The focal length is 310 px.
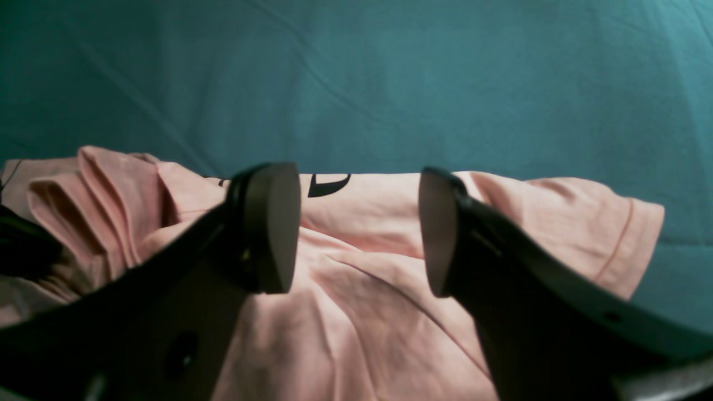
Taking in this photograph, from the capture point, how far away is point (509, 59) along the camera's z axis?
0.935 feet

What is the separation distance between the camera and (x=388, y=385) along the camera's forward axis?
185 mm

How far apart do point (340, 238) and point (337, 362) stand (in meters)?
0.078

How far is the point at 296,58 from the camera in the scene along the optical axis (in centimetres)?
29.9

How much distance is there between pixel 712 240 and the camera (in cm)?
21.8

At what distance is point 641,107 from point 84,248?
0.436m

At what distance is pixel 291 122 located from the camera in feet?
0.901

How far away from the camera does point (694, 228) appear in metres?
0.222

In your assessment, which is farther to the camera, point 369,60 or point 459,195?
point 369,60

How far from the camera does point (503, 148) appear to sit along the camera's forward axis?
0.835 ft

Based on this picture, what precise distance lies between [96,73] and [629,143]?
1.648 ft

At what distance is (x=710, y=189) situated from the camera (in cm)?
23.0

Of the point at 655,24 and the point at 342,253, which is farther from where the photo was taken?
the point at 655,24

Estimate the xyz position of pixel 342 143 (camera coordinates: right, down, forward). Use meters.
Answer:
(-0.013, -0.050, 0.265)

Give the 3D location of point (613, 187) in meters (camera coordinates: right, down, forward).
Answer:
(0.200, -0.011, 0.237)

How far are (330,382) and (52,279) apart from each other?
19.2cm

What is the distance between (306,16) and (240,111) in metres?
0.127

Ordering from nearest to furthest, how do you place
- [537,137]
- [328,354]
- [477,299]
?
[477,299], [328,354], [537,137]

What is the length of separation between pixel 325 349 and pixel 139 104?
285 millimetres

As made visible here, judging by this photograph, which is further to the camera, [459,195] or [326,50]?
[326,50]

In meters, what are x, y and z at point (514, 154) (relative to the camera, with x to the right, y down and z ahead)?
(0.130, -0.038, 0.252)

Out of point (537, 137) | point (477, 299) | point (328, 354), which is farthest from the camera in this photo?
point (537, 137)

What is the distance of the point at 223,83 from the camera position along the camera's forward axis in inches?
11.59
